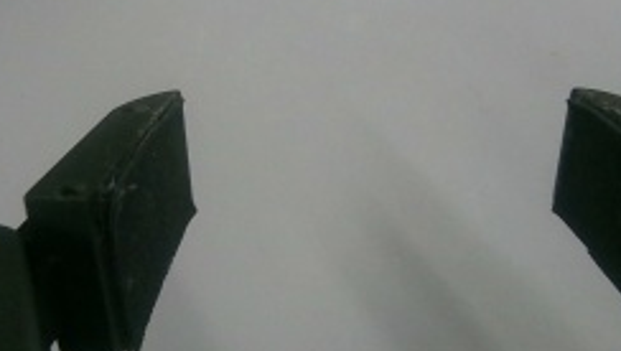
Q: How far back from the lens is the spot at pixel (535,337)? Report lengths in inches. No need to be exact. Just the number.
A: 6
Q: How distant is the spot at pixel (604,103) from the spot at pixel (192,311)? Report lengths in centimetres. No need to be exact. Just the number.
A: 13
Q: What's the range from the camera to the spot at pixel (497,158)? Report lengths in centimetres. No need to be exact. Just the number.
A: 18
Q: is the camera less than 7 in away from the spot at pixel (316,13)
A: Nope.
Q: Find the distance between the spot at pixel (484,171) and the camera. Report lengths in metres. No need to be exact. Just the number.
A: 0.18
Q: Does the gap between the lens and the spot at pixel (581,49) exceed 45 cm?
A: Nope.
